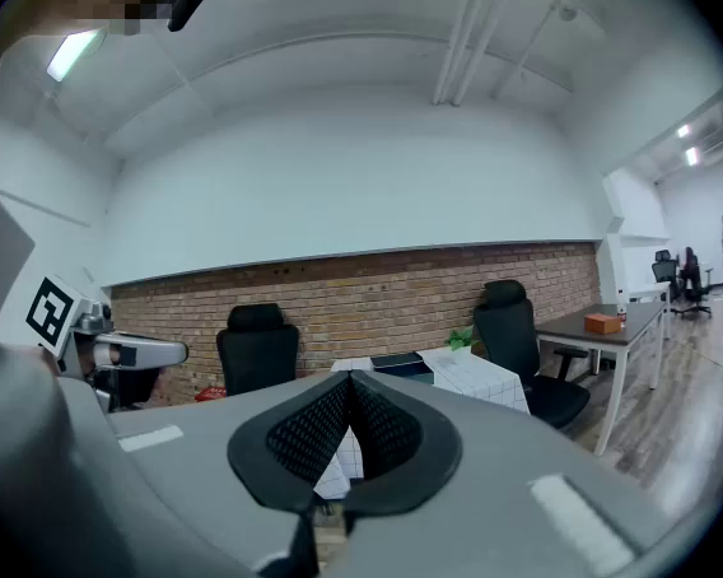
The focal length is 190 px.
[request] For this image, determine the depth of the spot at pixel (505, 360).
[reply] 1054 mm
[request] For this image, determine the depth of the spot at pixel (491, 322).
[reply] 1122 mm
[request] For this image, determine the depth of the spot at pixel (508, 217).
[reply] 1192 mm
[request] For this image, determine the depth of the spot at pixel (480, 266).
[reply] 1290 mm
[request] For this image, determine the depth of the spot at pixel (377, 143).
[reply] 1192 mm
